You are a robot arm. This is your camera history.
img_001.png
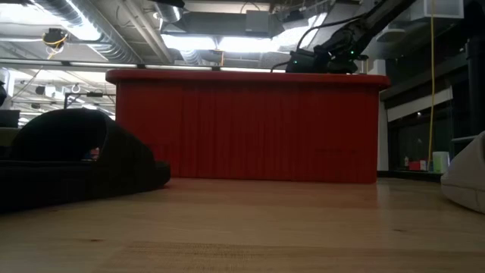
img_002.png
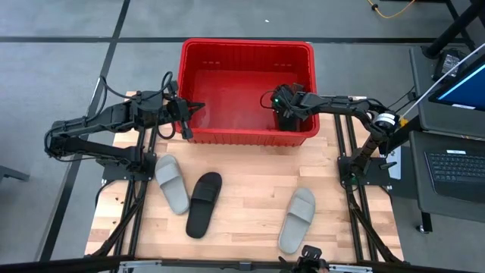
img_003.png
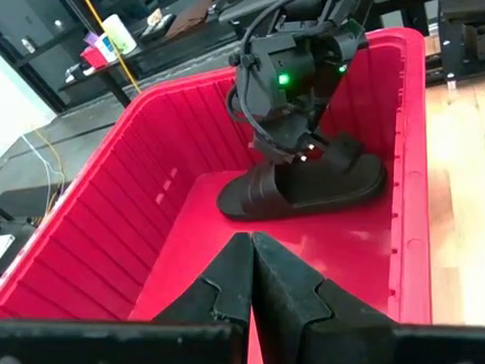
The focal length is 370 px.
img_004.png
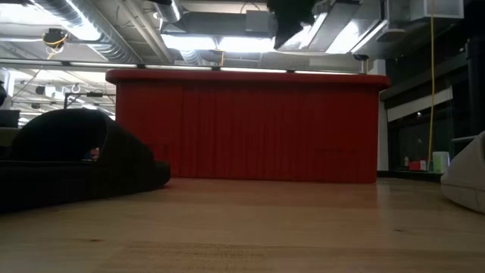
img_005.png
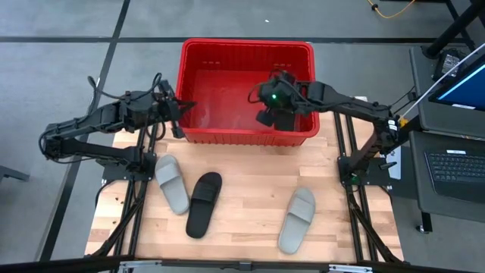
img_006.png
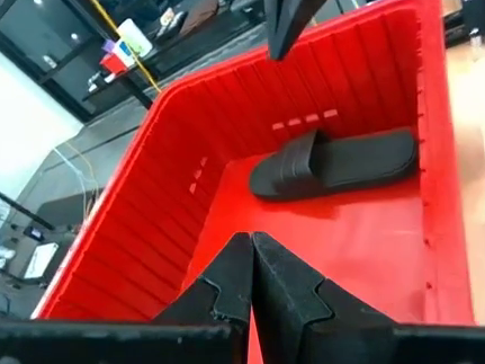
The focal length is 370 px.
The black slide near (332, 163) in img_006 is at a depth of 0.593 meters.
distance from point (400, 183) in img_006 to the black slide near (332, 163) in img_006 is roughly 0.104 meters
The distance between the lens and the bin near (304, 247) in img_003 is 0.543 meters.
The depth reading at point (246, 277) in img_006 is 0.073 meters.
